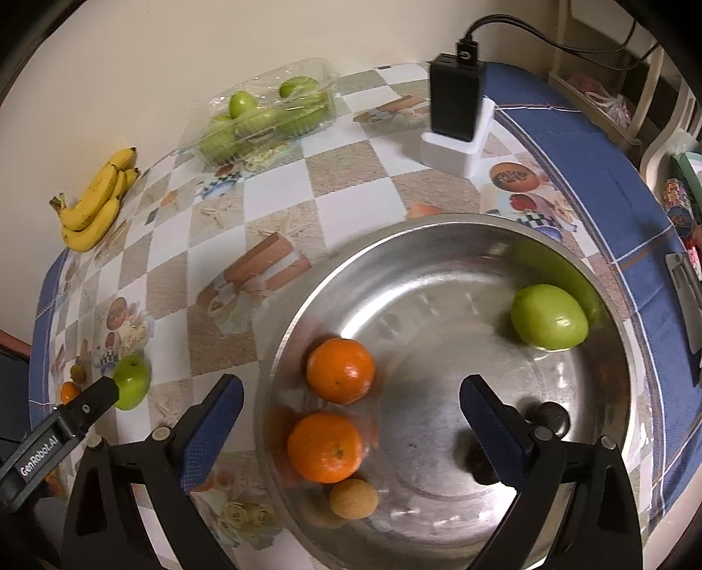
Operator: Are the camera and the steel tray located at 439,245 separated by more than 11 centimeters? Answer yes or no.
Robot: Yes.
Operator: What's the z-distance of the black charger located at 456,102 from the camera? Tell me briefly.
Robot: Estimated at 15 centimeters.
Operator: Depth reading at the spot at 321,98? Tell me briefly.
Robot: 22 centimeters.
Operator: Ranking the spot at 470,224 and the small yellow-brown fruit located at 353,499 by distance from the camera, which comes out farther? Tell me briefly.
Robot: The spot at 470,224 is more distant.
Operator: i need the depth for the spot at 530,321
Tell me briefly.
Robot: That's 13 centimeters.
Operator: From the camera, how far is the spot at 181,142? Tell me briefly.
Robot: Somewhere near 23 centimeters.
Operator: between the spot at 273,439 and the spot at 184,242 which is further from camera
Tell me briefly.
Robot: The spot at 184,242 is further away.
